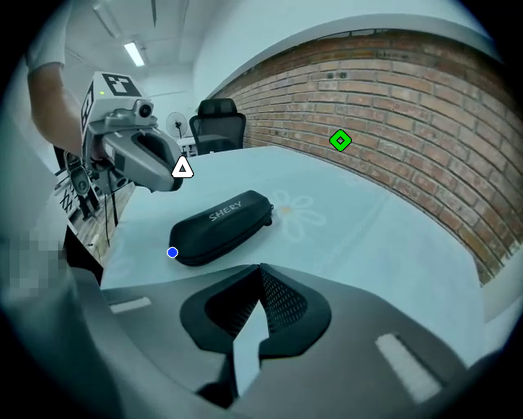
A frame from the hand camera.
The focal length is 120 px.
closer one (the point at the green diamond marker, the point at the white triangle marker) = The point at the white triangle marker
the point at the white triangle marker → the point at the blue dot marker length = 10.5 cm
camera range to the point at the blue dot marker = 12.6 cm
